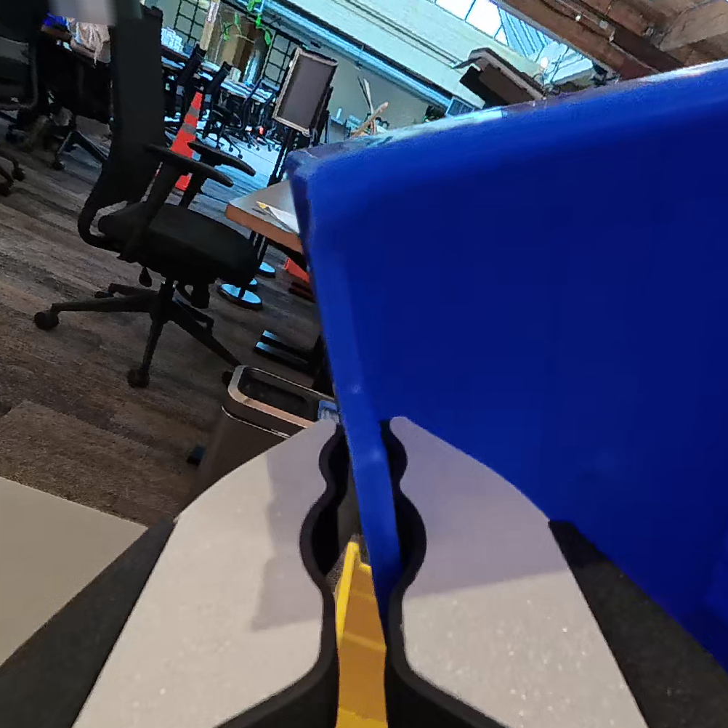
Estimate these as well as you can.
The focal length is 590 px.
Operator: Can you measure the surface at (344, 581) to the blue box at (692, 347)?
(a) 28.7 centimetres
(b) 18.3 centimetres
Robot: b
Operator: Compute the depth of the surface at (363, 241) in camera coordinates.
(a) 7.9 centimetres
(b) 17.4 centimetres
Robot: b
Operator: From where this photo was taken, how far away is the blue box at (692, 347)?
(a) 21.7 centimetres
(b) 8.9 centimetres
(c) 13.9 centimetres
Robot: a
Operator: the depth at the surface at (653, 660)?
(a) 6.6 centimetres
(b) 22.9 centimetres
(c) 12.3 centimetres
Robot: a
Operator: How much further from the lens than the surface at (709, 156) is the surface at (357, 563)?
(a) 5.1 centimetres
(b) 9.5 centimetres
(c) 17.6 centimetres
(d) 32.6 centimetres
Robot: b
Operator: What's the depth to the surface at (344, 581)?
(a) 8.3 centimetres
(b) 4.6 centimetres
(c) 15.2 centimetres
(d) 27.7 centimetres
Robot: d
